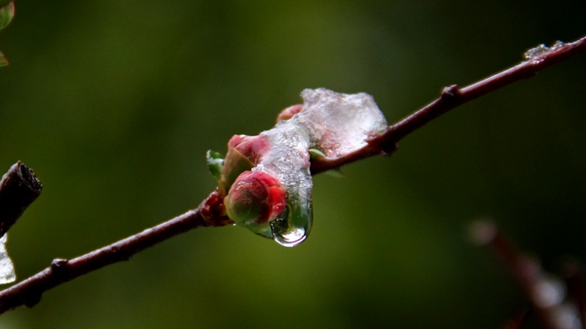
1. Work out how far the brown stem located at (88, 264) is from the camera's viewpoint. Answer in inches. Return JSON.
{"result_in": 6.5}
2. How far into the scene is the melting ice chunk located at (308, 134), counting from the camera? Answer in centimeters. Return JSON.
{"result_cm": 17.6}
